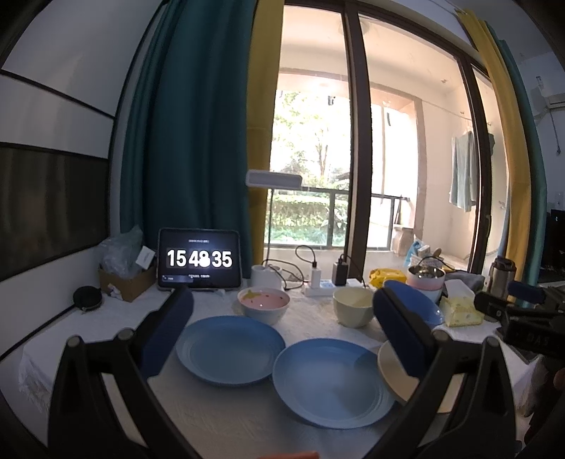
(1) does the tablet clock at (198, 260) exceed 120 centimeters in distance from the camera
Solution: no
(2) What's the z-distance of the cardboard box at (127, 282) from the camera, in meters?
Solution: Close to 0.413 meters.
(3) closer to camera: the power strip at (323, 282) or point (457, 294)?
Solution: That's point (457, 294).
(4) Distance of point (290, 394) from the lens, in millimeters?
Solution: Its depth is about 243 millimeters.
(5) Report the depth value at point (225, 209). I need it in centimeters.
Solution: The camera is 62.6 centimeters from point (225, 209).
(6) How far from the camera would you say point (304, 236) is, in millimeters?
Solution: 2223 millimeters or so.
